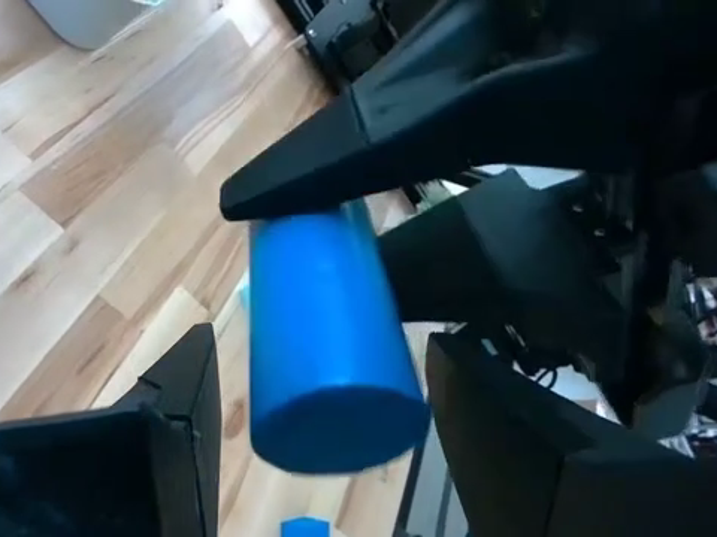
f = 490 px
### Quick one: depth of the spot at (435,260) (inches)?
Roughly 5.0 inches.

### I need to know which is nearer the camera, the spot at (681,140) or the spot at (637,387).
Should be the spot at (681,140).

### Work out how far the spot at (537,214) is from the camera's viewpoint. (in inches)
About 5.2 inches from the camera.

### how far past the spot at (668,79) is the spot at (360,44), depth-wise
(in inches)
It's 19.2 inches deeper.

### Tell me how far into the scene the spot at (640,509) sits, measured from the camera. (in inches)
Close to 1.9 inches.

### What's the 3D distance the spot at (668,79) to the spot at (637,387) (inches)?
It's about 3.2 inches.

